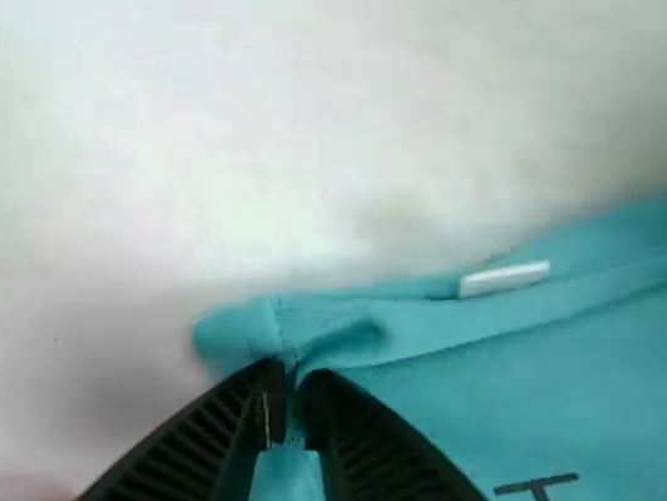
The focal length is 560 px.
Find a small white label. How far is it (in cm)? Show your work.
Location: (517, 276)
Edge pixels: (458, 287), (550, 270)
Size in pixels = sqrt((550 - 458)**2 + (287 - 270)**2) = 94 px
Physical size ~ 2.0 cm
Depth = focal length * physical size / size in pixels = 560 * 2.0 / 94 = 11.9 cm
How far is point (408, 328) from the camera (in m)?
0.126
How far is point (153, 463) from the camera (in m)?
0.095
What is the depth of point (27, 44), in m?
0.110
